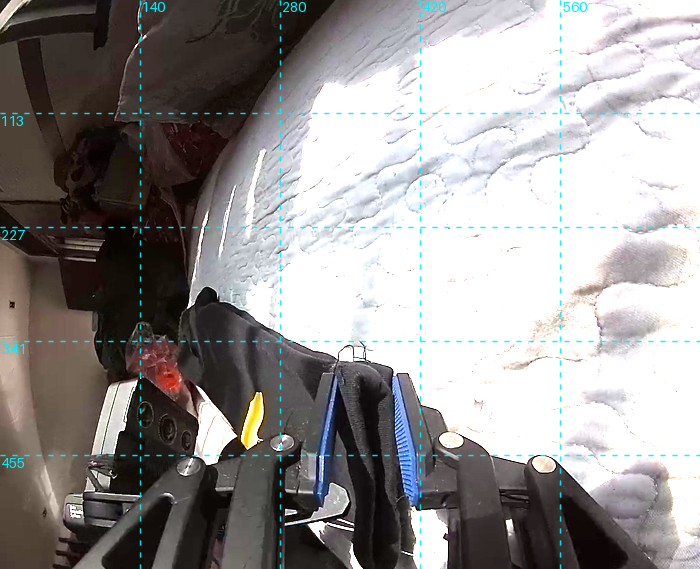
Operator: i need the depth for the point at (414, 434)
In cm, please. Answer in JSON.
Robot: {"value_cm": 7.9}
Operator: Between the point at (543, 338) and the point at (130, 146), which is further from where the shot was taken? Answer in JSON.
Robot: {"value": "point at (130, 146)"}
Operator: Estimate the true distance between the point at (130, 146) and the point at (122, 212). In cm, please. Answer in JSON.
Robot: {"value_cm": 25.7}
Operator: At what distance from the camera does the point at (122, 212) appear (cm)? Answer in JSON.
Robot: {"value_cm": 95.1}
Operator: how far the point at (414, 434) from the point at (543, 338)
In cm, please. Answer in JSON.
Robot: {"value_cm": 4.6}
